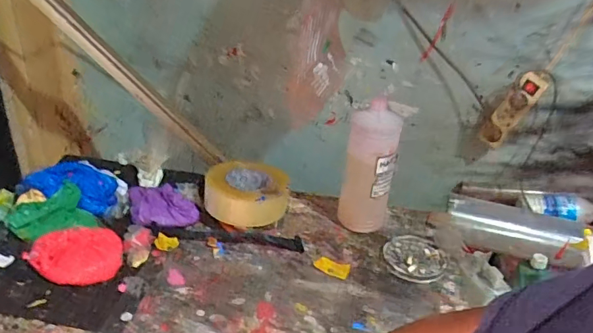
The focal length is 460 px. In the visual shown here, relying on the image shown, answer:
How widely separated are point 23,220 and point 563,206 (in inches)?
42.38

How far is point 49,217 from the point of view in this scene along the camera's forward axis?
2.335 feet

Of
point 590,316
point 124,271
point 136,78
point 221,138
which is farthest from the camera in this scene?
point 221,138

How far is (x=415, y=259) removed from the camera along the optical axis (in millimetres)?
728

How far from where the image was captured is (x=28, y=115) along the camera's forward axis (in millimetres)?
884

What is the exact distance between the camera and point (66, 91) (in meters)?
0.917

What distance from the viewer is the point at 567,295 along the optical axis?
32.0 cm

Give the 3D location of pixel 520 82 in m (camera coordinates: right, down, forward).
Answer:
(0.469, -0.176, 0.969)

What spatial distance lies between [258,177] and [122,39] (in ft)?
1.736

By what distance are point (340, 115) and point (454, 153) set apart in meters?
0.295

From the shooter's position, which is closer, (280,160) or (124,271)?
(124,271)

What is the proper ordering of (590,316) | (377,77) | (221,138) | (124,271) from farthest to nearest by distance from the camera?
1. (221,138)
2. (377,77)
3. (124,271)
4. (590,316)

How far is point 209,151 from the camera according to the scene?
0.872 m

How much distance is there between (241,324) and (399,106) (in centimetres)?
65.8

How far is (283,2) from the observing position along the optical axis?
92.2 centimetres

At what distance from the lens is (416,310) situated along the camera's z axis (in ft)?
2.150

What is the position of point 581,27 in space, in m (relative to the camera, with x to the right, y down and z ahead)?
(0.579, -0.283, 0.941)

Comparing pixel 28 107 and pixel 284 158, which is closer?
pixel 28 107

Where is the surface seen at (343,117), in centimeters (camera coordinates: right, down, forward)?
(11.6, -12.1, 113.8)

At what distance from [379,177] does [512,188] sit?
1.815ft

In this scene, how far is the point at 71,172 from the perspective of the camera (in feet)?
2.533

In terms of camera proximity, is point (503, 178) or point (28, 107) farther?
point (503, 178)

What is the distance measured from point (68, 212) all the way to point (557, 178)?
41.56 inches
